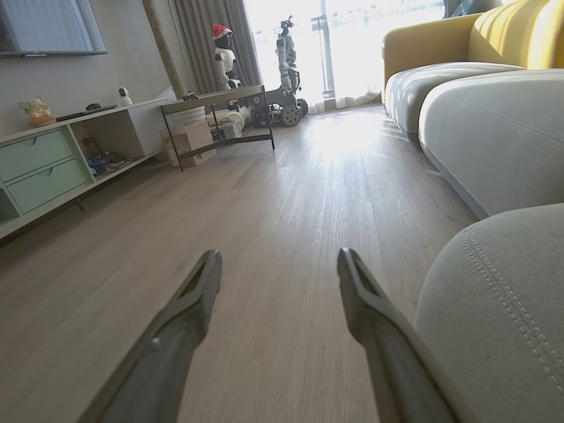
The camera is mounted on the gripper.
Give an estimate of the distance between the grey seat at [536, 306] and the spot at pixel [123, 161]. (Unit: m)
2.11 m.
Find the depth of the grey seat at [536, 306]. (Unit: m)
0.22 m.
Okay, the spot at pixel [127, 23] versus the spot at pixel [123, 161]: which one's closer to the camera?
The spot at pixel [123, 161].
